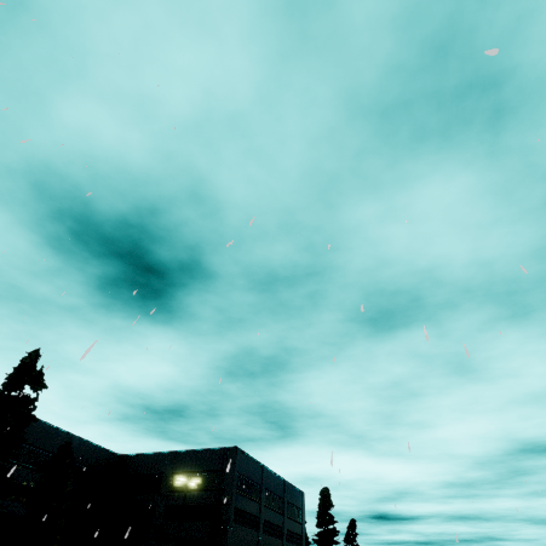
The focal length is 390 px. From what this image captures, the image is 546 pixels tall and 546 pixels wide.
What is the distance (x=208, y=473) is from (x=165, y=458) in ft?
21.1

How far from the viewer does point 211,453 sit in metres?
45.3

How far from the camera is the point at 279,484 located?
177 ft

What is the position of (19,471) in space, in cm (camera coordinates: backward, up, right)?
(-3786, -1872, -2393)

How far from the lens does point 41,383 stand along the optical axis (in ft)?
84.9

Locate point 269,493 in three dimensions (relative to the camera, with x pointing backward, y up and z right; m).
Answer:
(-50.81, -28.21, -0.43)

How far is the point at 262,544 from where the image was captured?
46148 millimetres

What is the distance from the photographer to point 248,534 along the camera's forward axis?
4371cm

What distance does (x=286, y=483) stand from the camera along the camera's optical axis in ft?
183

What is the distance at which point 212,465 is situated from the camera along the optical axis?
44388 millimetres

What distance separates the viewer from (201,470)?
44.5 m

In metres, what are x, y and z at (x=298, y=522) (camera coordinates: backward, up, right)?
(-57.85, -36.33, 3.76)

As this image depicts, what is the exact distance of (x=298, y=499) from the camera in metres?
59.6
